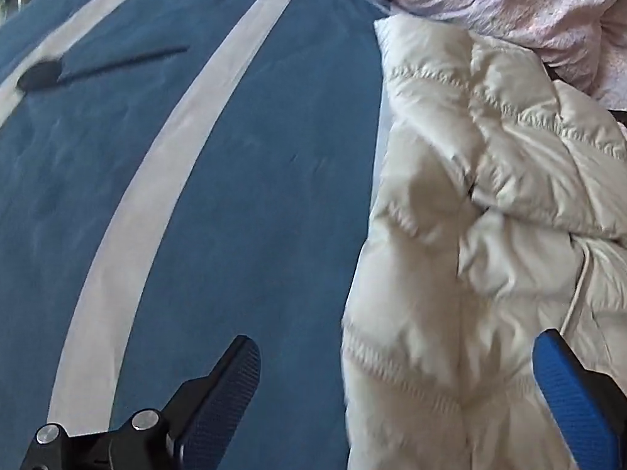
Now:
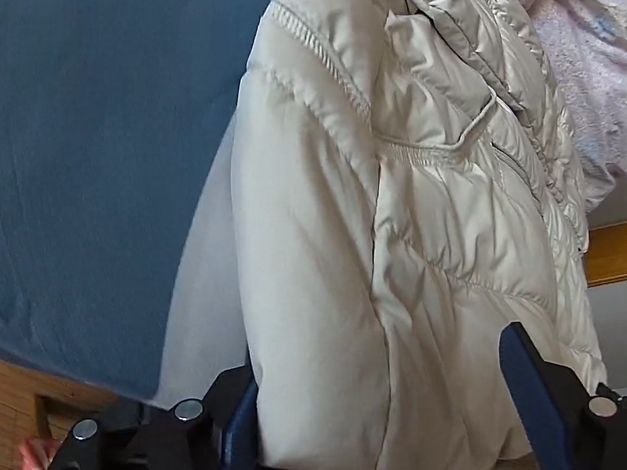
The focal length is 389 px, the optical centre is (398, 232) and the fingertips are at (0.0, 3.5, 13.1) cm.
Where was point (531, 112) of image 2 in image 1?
out of view
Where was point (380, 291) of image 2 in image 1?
out of view
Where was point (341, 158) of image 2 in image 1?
out of view
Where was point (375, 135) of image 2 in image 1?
[466, 413]
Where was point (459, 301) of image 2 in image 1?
out of view
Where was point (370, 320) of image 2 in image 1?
out of view
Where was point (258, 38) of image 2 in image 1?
[347, 395]
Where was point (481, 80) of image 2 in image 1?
[569, 246]
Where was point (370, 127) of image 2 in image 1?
[459, 414]
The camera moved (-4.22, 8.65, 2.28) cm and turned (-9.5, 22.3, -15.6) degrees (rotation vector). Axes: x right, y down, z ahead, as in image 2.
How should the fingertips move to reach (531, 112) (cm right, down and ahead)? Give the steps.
Same point in image 1: out of view, so can't triangulate
Depth ≈ 30.7 cm
Right of the camera ≈ 11.3 cm
Down from the camera ≈ -10.2 cm
From the fingertips = (right, down, depth) - fingertips = (11.3, -10.2, 30.7) - (0.0, 3.5, 13.1) = (11.3, -13.7, 17.6) cm
Would the fingertips close on that exact spot? no
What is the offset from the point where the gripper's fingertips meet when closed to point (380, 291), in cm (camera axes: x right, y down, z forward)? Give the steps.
Same point in image 1: out of view, so can't triangulate
Depth ≈ 11.3 cm
Right of the camera = (x - centre x) × depth / focal length = (380 - 398) × 11.3 / 389 = -0.5 cm
Down from the camera = (y - centre y) × depth / focal length = (291 - 232) × 11.3 / 389 = 1.7 cm
From the fingertips = (right, down, depth) - fingertips = (-0.5, 1.7, 11.3) - (0.0, 3.5, 13.1) = (-0.5, -1.8, -1.8) cm
Would the fingertips close on that exact spot? no
